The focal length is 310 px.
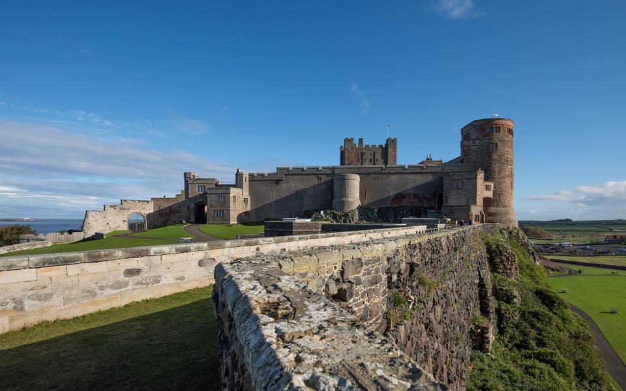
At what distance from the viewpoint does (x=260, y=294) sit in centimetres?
315

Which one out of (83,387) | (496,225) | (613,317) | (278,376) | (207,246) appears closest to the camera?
(278,376)

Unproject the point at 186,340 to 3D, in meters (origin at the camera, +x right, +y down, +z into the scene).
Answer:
(-2.15, 2.46, 5.26)

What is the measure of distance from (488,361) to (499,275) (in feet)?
40.2

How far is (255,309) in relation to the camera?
274 cm

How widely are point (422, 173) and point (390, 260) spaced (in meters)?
40.6

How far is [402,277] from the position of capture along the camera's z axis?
28.6 feet

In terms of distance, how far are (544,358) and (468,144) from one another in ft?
107

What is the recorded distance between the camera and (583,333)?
65.9 feet

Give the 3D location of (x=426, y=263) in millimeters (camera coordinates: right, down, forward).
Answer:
(4037, 2431, 11086)

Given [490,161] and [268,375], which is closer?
[268,375]

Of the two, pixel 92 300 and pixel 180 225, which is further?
pixel 180 225

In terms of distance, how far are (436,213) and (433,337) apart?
36.1 m

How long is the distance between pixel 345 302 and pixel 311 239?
16.8ft

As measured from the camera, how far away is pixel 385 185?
47.3m

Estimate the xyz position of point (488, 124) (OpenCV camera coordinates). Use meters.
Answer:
(23.67, -9.62, 41.84)

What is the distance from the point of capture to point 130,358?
179 inches

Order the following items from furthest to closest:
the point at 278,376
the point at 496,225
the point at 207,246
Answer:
1. the point at 496,225
2. the point at 207,246
3. the point at 278,376

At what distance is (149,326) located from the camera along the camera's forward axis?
18.6ft

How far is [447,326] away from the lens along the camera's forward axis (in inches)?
456

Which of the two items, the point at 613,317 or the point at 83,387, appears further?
the point at 613,317

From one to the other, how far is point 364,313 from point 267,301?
4020mm

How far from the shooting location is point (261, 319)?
8.17 ft
